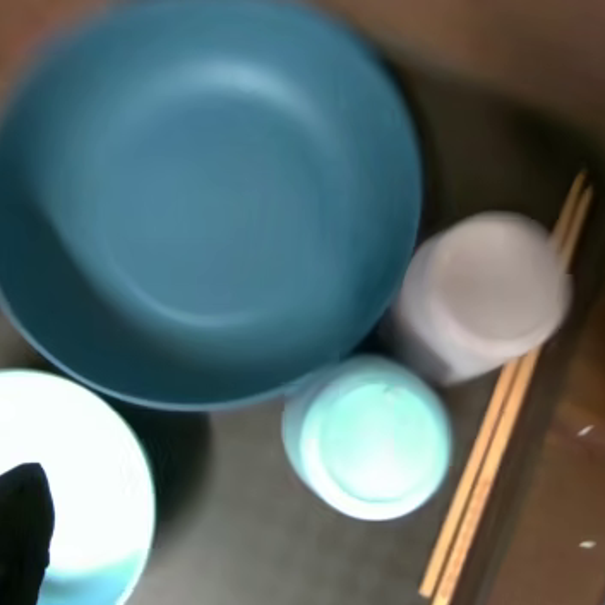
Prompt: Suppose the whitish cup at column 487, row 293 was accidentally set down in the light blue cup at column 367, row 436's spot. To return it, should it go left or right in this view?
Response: right

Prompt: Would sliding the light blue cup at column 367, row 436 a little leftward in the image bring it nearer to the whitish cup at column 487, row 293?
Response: no

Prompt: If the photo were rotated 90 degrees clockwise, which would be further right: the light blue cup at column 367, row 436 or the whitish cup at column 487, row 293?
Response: the whitish cup

